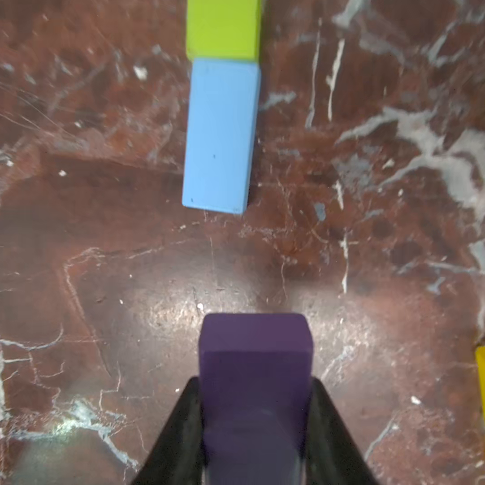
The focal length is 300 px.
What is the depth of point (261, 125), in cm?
14.4
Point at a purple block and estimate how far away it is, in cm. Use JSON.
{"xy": [255, 347], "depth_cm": 7.7}
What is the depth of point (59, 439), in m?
0.184
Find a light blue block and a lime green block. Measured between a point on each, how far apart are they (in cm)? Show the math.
Light blue block: at (219, 138), depth ≈ 13.2 cm
Lime green block: at (224, 3), depth ≈ 12.4 cm
Offset across the image ≈ 5.0 cm
Depth offset = 13.2 - 12.4 = 0.8 cm
Total distance = sqrt(offset across the image^2 + depth offset^2) = sqrt(5.0^2 + 0.8^2) = 5.1 cm
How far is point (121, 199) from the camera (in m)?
0.158
